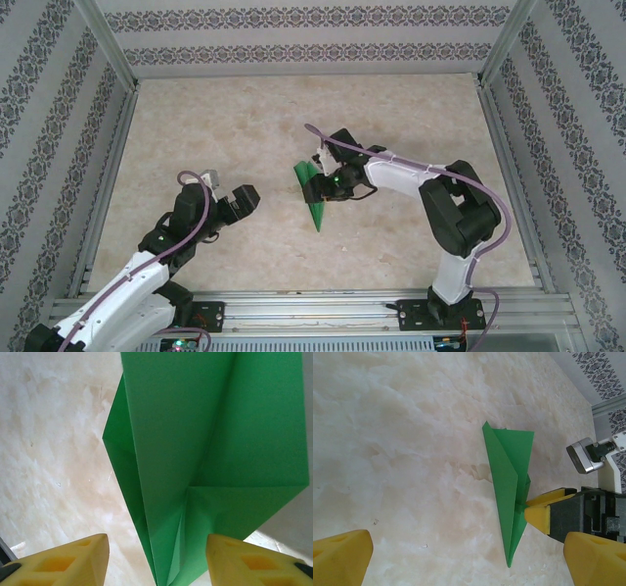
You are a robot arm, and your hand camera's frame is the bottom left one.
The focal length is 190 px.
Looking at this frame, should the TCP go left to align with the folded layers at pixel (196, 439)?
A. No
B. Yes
A. No

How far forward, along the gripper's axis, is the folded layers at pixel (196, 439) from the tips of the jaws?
0.018 m

